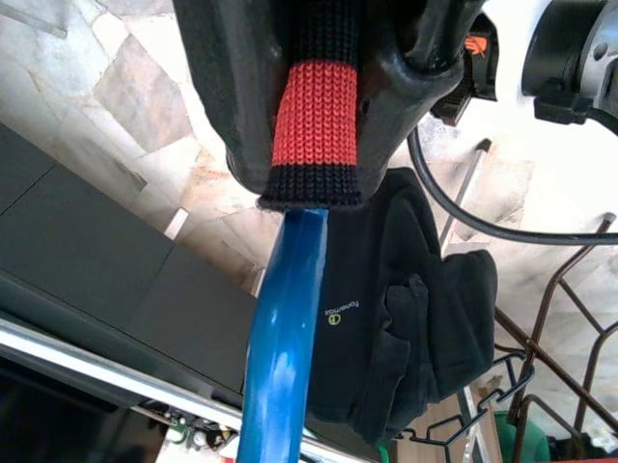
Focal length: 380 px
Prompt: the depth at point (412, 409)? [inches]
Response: about 24.4in

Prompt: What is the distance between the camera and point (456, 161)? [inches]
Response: about 42.9in

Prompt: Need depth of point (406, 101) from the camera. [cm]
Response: about 6.4cm

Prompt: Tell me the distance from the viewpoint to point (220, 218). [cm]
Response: about 133.5cm

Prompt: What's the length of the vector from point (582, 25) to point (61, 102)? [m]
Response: about 1.292m

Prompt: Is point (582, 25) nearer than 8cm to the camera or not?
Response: no

